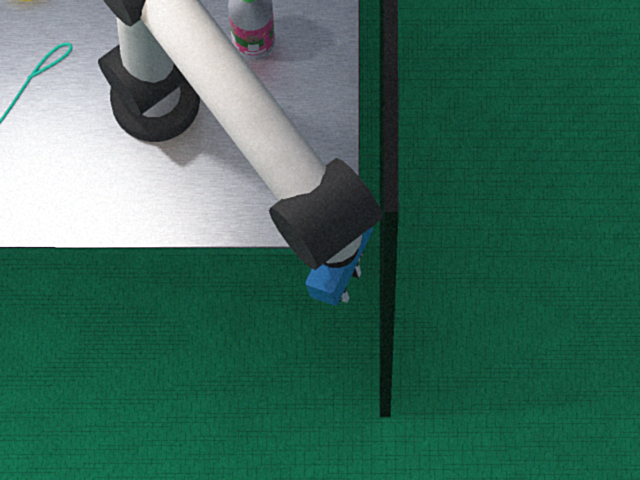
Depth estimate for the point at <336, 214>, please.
11.7 feet.

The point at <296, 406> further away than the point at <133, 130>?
Yep.

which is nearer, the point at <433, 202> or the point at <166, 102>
The point at <166, 102>.

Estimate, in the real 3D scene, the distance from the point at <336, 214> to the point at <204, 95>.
0.8 feet.

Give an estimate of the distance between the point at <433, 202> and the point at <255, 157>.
4.9 feet.

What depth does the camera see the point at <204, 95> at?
11.8 feet.

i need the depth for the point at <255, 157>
11.8 feet.

